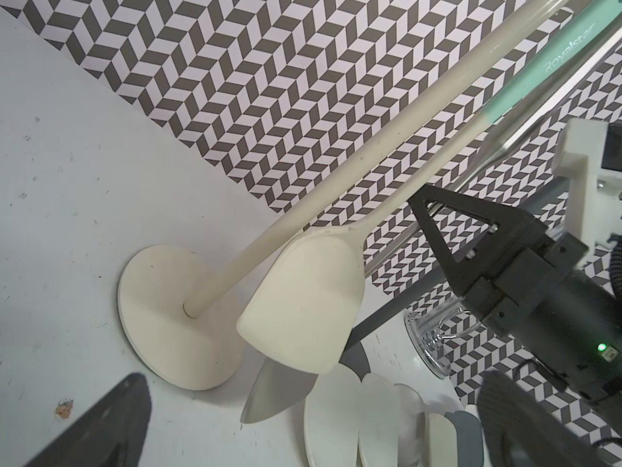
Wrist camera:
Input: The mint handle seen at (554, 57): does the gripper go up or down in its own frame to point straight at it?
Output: up
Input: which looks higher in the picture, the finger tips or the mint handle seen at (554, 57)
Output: the mint handle seen at (554, 57)
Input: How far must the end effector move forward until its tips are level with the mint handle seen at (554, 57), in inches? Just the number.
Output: 5.8
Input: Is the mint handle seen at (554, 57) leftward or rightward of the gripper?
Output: right
